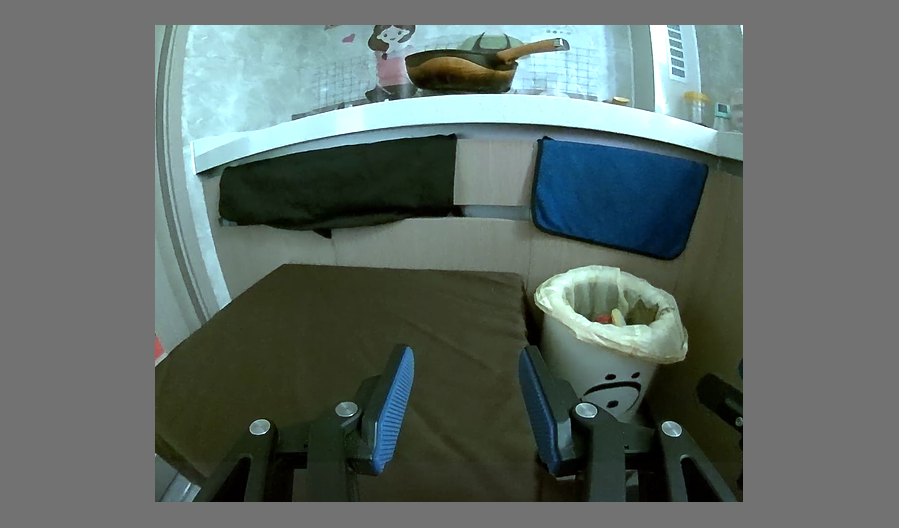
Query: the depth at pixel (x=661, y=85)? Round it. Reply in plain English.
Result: The camera is 26 in from pixel (x=661, y=85).
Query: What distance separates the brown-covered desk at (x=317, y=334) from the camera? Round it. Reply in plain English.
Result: It's 17 in away.
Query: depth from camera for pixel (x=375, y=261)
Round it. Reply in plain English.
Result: 26 in, roughly.
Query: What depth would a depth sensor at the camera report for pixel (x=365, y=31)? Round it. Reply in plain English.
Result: Around 36 in.
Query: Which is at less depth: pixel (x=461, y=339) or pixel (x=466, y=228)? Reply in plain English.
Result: Pixel (x=461, y=339) is closer to the camera.
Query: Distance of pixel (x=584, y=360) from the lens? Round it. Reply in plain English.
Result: 15 in or so.
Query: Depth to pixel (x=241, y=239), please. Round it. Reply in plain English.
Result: Roughly 28 in from the viewpoint.
